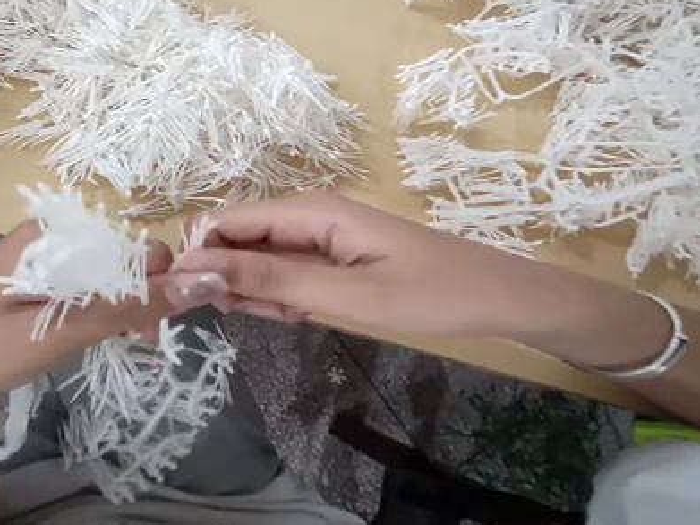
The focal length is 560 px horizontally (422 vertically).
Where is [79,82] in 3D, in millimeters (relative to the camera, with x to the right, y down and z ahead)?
(-119, -103, 217)

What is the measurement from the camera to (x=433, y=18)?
1.134 ft

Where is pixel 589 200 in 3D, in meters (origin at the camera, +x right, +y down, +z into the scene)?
(0.122, -0.048, 0.343)

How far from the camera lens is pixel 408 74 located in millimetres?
298

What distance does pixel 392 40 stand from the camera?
32.6cm

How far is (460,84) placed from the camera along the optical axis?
0.317 metres

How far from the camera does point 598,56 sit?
0.353 meters

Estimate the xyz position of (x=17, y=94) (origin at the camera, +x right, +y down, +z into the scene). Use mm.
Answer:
(-151, -98, 218)

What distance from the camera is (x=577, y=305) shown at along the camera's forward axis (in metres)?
0.208

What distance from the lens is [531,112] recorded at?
369 millimetres

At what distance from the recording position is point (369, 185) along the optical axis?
30.2 centimetres

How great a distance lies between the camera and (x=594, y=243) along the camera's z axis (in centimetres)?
35.8
